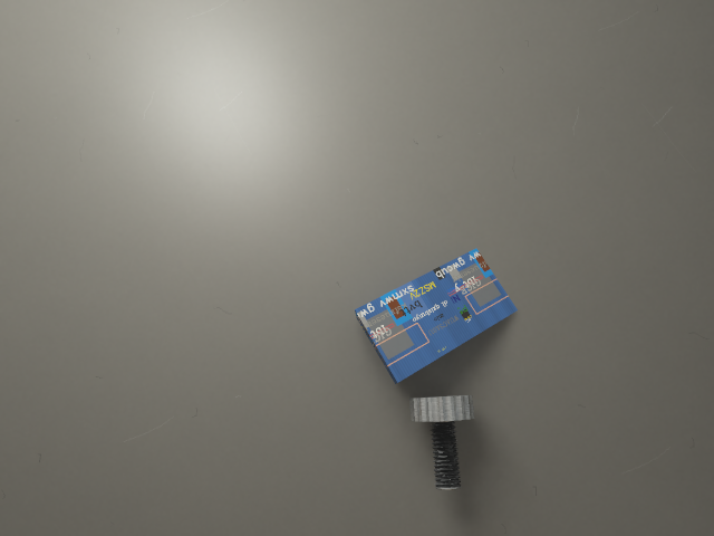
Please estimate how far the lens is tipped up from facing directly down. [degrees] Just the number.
13
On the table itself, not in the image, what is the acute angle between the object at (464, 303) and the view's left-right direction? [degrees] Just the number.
30
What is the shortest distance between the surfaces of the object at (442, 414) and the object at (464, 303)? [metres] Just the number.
0.012
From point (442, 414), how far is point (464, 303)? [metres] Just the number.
0.077
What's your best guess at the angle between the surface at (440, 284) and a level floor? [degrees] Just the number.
21
